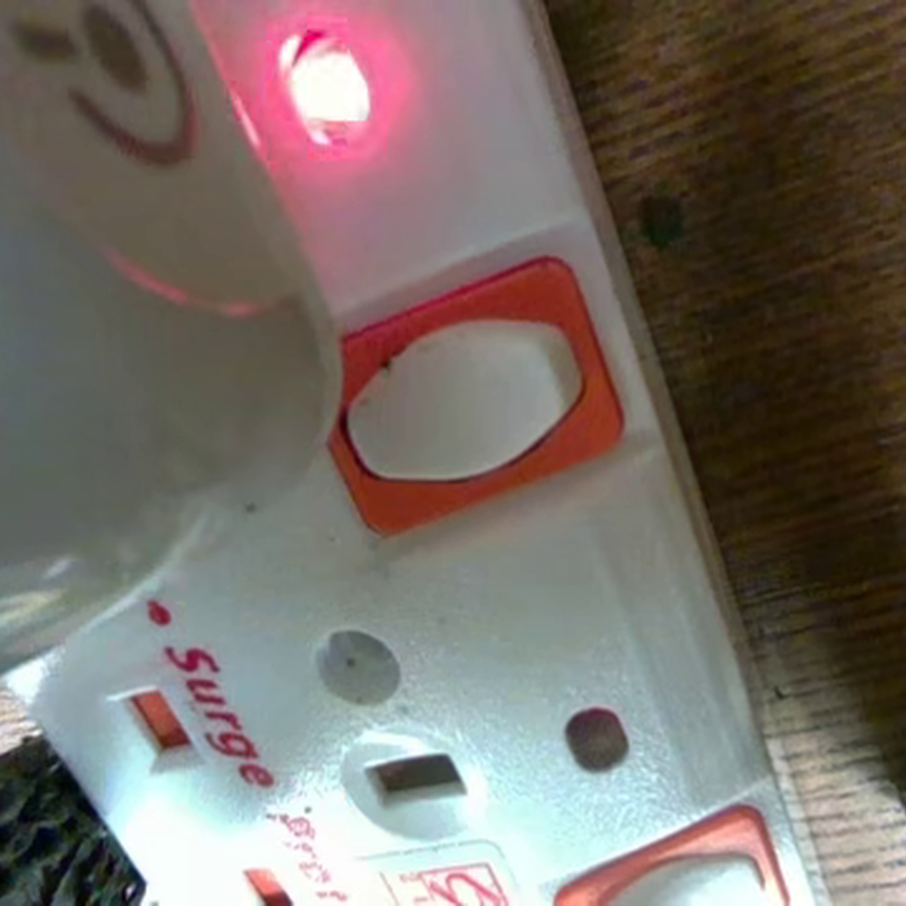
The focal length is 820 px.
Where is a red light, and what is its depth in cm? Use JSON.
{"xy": [328, 81], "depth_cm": 5.4}
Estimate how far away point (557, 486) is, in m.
0.065
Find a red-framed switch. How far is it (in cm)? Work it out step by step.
Pixel: (474, 401)
Endpoints: (330, 450), (597, 346)
Size in the image = √((597 - 330)² + (450 - 346)²) = 287 px
Physical size ≈ 2.2 cm
Distance = focal length × physical size / size in the image = 820 × 2.2 / 287 = 6.3 cm
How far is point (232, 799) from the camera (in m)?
0.077
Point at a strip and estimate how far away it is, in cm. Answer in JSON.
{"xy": [575, 866], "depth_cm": 7.6}
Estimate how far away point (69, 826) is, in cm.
8.0
